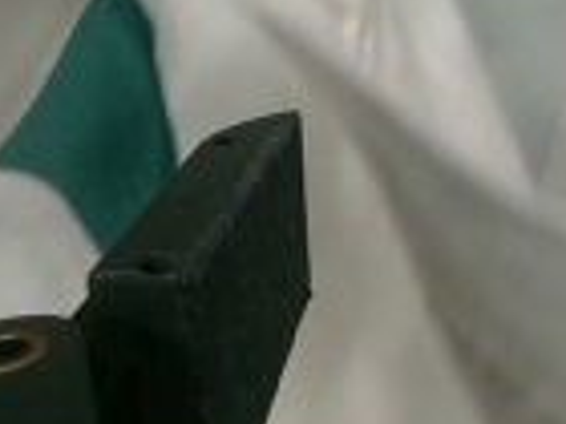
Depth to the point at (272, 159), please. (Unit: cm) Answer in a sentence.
The estimated depth of the point at (272, 159) from the camera is 9.2 cm.
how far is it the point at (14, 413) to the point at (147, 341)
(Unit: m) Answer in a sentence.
A string stretched from the point at (14, 413) to the point at (147, 341) would measure 0.011 m.
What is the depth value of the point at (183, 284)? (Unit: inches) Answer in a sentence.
In this image, the depth of the point at (183, 284) is roughly 2.8 in.
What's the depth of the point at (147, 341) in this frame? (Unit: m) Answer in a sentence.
In camera coordinates, the point at (147, 341) has a depth of 0.073 m.
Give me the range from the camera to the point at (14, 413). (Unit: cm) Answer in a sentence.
The point at (14, 413) is at a depth of 6.5 cm.
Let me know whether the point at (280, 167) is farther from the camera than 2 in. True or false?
true
